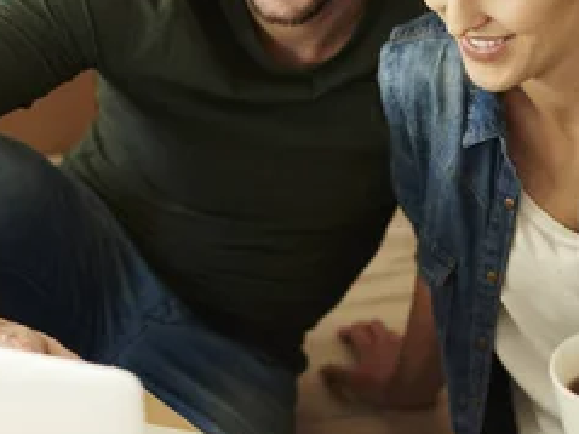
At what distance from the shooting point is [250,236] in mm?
1886

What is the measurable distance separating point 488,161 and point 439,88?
0.23 feet

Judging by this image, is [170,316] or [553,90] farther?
[170,316]

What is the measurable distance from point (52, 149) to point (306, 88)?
0.88 metres

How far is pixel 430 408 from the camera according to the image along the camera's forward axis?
2183mm

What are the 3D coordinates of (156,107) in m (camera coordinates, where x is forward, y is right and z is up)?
(1.81, -0.12, 0.10)

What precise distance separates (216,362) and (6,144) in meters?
0.31

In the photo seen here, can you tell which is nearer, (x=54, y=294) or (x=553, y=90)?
(x=553, y=90)

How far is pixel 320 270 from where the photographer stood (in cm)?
193

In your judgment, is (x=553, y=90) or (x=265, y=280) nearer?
(x=553, y=90)

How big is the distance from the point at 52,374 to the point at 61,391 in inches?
0.5

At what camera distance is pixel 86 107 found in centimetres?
258

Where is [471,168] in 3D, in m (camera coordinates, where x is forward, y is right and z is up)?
(1.62, 0.15, 0.04)

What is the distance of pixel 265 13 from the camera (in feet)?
5.62

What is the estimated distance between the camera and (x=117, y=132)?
190cm

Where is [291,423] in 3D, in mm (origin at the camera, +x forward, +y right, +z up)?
(1997, 2, -207)

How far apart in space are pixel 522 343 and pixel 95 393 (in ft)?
2.16

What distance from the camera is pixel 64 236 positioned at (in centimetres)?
183

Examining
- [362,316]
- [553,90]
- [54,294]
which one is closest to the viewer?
[553,90]

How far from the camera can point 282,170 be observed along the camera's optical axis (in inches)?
71.9

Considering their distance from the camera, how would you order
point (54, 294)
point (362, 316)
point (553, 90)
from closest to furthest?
point (553, 90)
point (54, 294)
point (362, 316)

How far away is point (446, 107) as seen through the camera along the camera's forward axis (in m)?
1.61

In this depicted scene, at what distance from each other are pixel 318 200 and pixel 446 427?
0.42m
